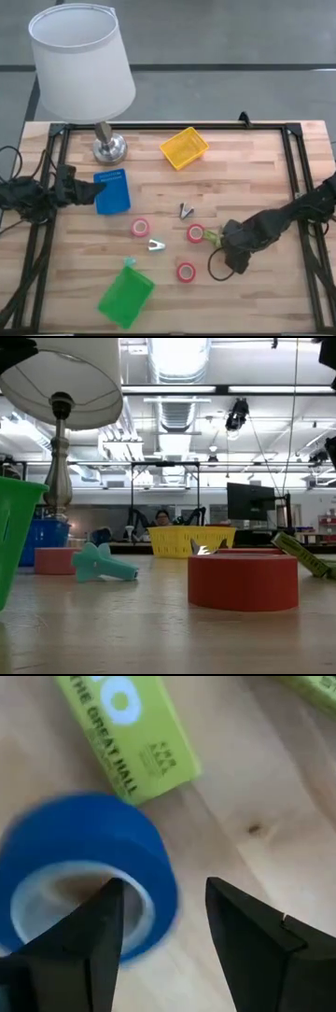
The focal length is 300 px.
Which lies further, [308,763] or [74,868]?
[308,763]

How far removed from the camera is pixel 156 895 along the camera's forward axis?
98 mm

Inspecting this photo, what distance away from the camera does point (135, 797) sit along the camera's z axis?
104 millimetres

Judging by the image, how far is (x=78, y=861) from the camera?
8.8 cm

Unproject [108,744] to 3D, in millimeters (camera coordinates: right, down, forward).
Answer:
(-20, -33, 98)

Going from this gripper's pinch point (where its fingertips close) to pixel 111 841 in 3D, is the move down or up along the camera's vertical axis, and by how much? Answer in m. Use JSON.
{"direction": "up", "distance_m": 0.019}

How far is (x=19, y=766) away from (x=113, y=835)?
2.27 inches

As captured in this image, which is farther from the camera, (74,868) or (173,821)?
(173,821)

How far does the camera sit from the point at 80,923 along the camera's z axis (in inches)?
2.75

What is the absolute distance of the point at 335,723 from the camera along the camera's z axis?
0.108 meters

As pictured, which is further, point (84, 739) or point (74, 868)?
point (84, 739)

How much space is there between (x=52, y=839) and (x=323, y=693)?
95mm

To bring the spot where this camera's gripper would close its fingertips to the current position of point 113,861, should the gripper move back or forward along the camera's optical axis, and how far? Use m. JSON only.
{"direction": "back", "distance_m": 0.020}

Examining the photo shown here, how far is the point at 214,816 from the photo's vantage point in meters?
0.121

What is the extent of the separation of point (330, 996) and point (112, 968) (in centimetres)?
5.2

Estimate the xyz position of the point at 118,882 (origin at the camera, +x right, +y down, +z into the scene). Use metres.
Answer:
(-0.016, 0.013, 0.099)

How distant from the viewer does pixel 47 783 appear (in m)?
0.117

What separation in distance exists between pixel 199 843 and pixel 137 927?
4.3 centimetres

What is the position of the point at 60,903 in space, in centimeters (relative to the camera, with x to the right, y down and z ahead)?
(-4.0, 2.2, 10.9)

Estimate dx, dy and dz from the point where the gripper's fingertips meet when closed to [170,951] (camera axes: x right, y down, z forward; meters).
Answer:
(-0.001, 0.033, 0.034)

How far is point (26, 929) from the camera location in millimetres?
99

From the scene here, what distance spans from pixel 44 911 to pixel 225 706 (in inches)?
3.80

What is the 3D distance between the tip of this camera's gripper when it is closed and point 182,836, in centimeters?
2.6

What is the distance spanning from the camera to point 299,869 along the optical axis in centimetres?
12.8
